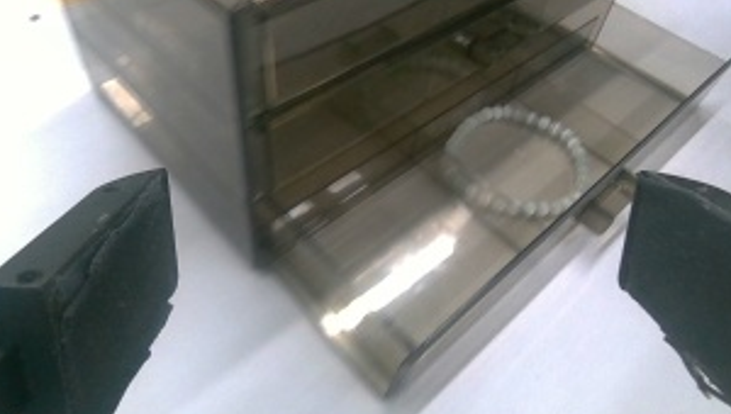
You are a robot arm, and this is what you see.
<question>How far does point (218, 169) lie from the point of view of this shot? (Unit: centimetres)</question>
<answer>approx. 16.1 centimetres</answer>
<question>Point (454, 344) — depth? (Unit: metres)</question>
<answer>approx. 0.180 metres</answer>
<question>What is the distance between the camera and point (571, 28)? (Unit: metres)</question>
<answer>approx. 0.260 metres</answer>
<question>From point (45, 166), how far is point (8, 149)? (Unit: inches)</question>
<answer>approx. 0.8 inches</answer>
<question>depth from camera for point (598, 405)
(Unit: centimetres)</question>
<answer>approx. 17.1 centimetres</answer>
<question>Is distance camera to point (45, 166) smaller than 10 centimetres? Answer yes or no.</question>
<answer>no</answer>
